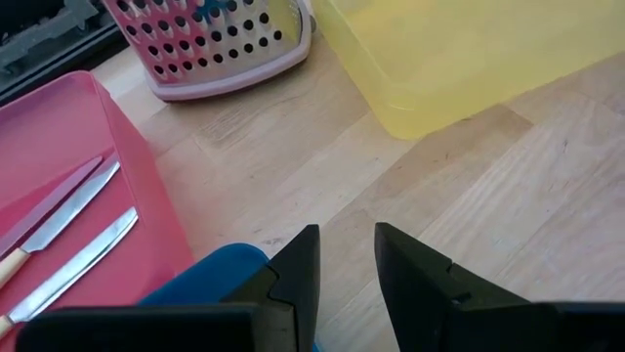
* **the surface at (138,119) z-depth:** 28 centimetres
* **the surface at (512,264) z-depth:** 19 centimetres
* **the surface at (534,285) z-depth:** 18 centimetres
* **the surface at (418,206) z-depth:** 21 centimetres
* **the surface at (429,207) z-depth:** 21 centimetres
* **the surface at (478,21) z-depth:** 28 centimetres
